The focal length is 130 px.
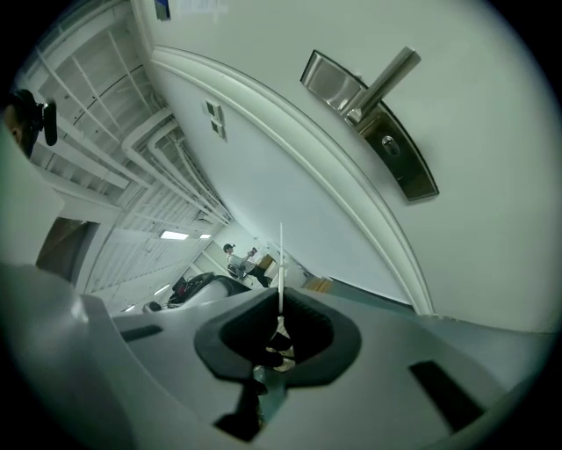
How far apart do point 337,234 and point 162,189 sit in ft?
7.501

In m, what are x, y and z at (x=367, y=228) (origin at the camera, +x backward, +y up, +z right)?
(-0.368, -0.013, 0.261)

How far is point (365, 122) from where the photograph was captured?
0.166m

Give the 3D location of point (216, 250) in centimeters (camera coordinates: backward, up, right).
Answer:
(-463.1, -98.7, -250.1)

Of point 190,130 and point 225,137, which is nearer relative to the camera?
point 225,137

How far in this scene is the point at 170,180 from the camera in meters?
1.284

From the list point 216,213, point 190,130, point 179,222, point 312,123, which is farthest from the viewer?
point 216,213

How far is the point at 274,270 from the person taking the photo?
2.862 m

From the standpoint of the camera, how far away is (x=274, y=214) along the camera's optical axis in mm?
1014

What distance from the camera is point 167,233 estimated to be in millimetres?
2202

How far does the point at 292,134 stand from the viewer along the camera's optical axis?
0.965 feet

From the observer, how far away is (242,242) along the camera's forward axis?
14.980 ft

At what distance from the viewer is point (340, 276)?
3.845 ft

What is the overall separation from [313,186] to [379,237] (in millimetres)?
269

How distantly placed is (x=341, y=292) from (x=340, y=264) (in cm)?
62.3

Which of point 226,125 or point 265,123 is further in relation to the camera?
point 226,125

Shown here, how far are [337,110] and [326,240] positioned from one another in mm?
630

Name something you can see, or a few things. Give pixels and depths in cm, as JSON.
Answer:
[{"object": "door lock", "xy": [373, 128], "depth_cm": 16.6}]
